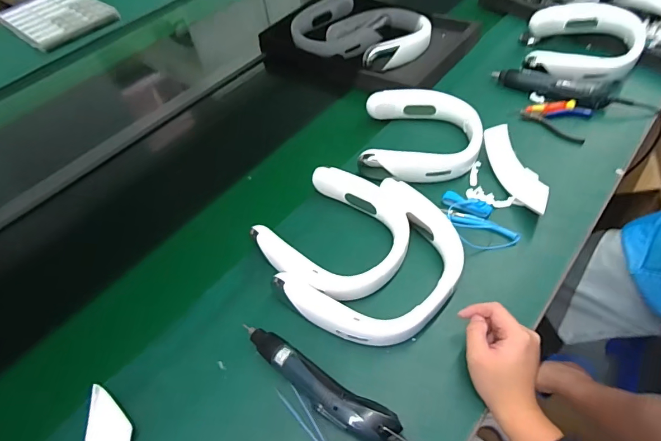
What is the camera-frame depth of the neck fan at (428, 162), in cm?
71.3
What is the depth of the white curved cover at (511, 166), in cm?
65.9
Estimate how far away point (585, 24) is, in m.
0.77
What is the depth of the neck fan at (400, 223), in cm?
56.0
